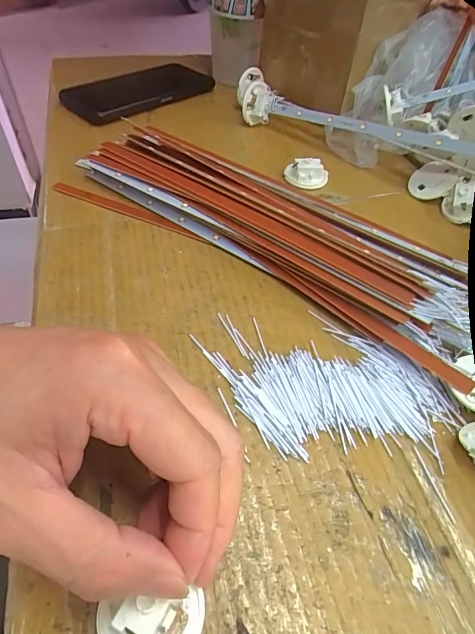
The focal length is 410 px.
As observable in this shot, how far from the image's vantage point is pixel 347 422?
0.209 m

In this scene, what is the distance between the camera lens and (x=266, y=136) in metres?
0.430

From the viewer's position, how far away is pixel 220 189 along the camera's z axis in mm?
303

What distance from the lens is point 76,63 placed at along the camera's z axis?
53.5cm

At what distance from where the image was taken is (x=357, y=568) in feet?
0.561

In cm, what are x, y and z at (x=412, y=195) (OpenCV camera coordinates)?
(15.2, -10.6, 36.1)

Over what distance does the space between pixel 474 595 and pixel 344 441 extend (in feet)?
0.252

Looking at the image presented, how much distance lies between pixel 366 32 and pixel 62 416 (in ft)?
1.352

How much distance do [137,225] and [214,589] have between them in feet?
0.798

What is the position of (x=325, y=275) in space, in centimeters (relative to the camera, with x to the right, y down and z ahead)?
(5.6, -2.6, 26.2)

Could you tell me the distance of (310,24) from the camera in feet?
1.254

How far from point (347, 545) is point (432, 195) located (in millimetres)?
292

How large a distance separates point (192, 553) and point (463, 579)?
0.381ft

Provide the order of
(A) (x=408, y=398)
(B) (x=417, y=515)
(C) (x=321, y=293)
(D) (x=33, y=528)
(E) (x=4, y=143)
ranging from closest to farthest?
(D) (x=33, y=528), (B) (x=417, y=515), (A) (x=408, y=398), (C) (x=321, y=293), (E) (x=4, y=143)

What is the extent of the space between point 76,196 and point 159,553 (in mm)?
286

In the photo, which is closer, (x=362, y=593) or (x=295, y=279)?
(x=362, y=593)

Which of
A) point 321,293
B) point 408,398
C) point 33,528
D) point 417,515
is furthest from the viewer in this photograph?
point 321,293

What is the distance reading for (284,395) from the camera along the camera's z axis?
0.219 m

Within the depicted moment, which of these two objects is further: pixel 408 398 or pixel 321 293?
pixel 321 293

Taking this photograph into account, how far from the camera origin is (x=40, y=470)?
13.1 centimetres

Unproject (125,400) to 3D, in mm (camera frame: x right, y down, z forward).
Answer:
(-34, 25, 126)

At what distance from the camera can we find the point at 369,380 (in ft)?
0.747

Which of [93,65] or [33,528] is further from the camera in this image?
[93,65]
